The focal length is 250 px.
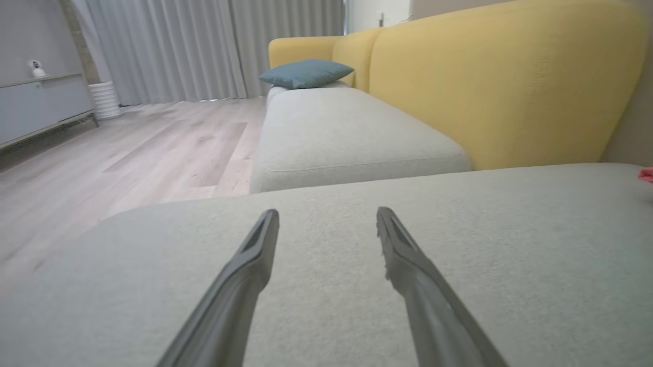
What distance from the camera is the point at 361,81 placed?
1.60m

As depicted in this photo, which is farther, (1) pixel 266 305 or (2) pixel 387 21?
(2) pixel 387 21

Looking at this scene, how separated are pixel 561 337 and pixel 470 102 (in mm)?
643

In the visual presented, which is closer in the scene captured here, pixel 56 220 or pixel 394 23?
pixel 56 220

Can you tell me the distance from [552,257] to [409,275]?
26.4cm

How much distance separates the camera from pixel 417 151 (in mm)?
610

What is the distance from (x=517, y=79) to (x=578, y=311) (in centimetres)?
52.6

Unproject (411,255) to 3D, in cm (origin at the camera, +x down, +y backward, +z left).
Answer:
(1.9, -7.8, -2.7)

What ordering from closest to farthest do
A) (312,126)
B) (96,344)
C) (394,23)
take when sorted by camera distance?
(96,344) → (312,126) → (394,23)

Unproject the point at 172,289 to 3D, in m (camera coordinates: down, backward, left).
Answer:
(0.091, -0.235, 0.148)

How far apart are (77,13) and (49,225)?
3.05 metres

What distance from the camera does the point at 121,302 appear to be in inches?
8.89

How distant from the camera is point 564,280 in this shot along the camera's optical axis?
21.8 centimetres

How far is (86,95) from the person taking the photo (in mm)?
2213

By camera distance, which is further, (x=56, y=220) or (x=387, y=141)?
(x=56, y=220)

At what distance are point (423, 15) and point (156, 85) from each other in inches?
131.54

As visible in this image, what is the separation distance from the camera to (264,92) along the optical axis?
3453 mm

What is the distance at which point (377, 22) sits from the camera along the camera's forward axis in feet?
6.83

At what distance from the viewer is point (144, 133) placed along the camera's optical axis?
2.06 metres

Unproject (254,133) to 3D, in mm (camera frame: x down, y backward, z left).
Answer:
(-489, -1978, 573)

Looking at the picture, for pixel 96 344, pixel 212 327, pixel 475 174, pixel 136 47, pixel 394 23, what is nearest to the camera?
pixel 212 327

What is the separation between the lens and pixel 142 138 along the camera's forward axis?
196.0 centimetres

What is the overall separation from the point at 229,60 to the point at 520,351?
150.47 inches
